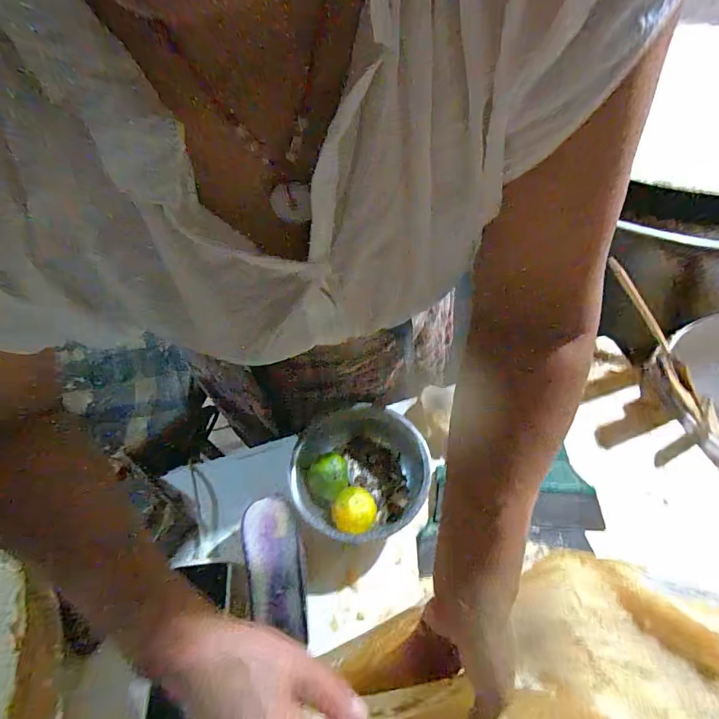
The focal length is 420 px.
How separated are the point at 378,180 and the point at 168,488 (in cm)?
49.3

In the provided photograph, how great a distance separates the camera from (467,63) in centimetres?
16.9

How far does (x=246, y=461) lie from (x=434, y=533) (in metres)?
0.265

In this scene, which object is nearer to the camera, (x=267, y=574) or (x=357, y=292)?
(x=357, y=292)

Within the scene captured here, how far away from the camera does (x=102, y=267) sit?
0.222 meters

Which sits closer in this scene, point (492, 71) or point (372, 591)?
point (492, 71)

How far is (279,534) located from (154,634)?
0.578ft

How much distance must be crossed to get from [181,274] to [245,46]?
11.1 centimetres

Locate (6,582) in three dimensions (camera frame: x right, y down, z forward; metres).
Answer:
(-0.400, 0.252, 0.474)

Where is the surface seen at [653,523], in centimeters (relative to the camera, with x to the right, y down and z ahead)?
(35.4, 19.7, 50.4)

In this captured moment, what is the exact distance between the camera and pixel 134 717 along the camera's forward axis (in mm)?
415

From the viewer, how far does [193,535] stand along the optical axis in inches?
20.57

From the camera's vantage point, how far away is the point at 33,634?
426 millimetres

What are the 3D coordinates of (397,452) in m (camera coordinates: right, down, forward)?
(0.051, 0.124, 0.557)

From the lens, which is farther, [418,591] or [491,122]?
[418,591]

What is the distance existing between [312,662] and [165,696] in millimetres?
282

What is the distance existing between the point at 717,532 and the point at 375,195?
0.565 m

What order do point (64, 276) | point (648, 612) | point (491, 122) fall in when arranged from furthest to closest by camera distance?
point (648, 612), point (64, 276), point (491, 122)

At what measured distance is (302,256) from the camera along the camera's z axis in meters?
0.234

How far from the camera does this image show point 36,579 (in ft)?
1.487

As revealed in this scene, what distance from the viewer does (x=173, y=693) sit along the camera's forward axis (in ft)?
1.432

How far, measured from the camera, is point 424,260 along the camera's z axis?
0.238 m

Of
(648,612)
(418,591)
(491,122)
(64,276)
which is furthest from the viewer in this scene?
(418,591)
